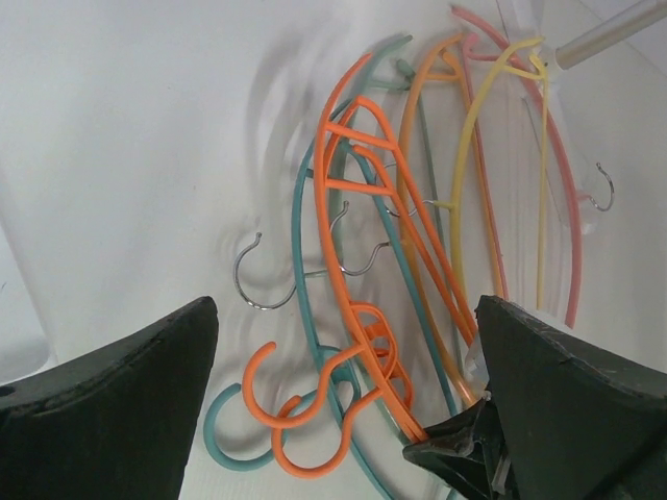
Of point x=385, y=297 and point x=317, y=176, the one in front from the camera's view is point x=317, y=176.
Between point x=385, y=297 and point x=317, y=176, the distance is 119 mm.
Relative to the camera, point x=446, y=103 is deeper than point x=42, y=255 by 167 mm.
